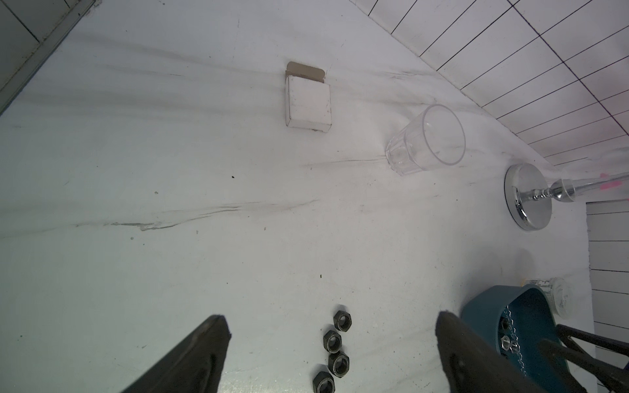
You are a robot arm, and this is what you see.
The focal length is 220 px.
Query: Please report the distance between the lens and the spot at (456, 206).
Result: 42.2 centimeters
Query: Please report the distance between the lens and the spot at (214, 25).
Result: 28.6 centimeters
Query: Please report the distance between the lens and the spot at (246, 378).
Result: 24.1 centimeters
